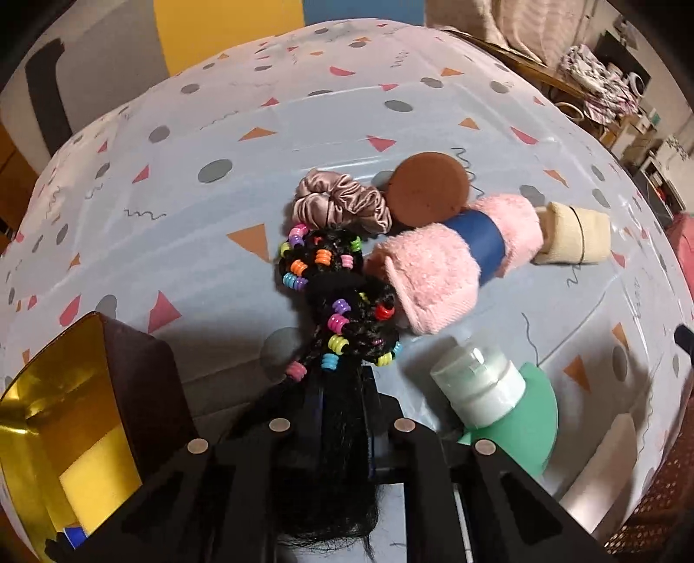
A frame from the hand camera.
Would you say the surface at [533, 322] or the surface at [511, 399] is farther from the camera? the surface at [533, 322]
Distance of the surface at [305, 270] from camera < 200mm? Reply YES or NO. YES
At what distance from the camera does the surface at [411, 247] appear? approximately 112mm
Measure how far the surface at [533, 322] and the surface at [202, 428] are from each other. approximately 205mm
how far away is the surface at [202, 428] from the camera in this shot approximately 113mm
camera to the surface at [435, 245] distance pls approximately 114mm
